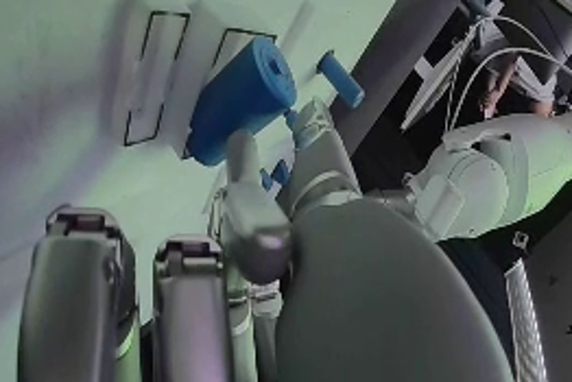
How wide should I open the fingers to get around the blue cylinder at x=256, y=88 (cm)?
2.7 cm.
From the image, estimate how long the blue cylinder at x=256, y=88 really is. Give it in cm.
5.7 cm.
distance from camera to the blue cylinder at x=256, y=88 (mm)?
117 mm.
